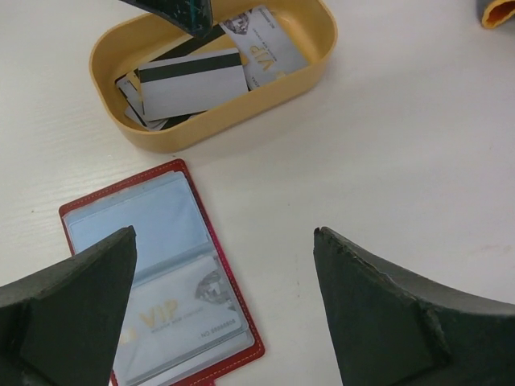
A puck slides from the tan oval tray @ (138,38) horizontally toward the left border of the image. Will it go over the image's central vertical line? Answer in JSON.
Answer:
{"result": "no"}
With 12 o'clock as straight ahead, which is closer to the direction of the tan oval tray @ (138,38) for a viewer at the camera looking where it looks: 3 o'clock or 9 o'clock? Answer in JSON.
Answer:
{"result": "9 o'clock"}
